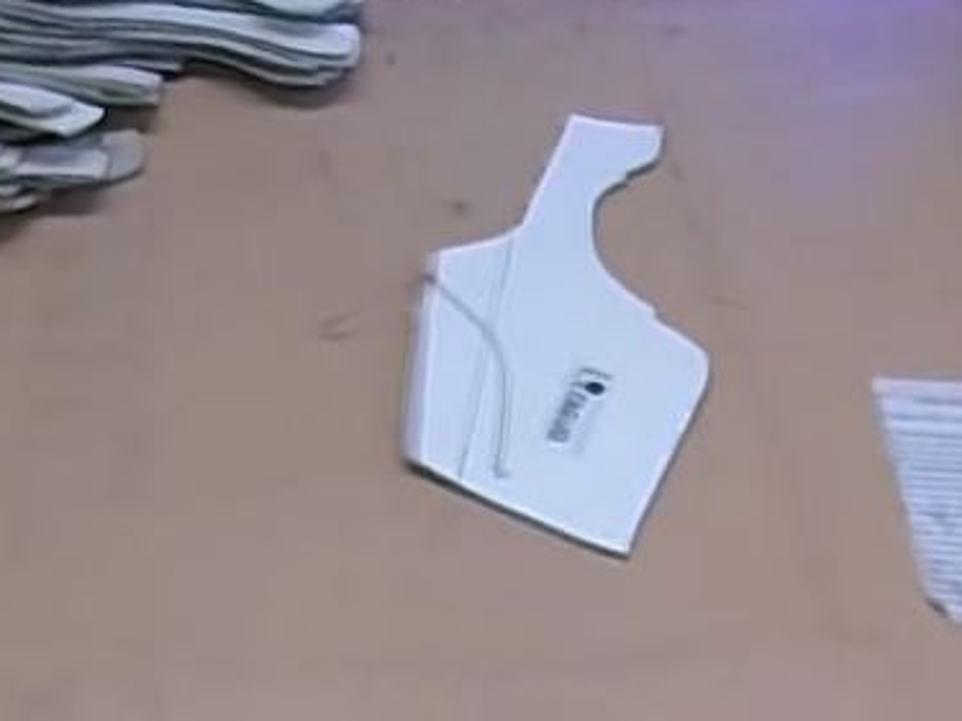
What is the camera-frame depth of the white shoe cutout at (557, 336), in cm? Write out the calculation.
Edge pixels: (576, 114), (576, 541)
Physical size across the line of sight ≈ 14.1 cm
Size in pixels = 541 − 114 = 427 px
Focal length ≈ 1560 px
Depth = focal length × physical size ÷ size in pixels = 1560 × 14.1 ÷ 427 = 51.5 cm
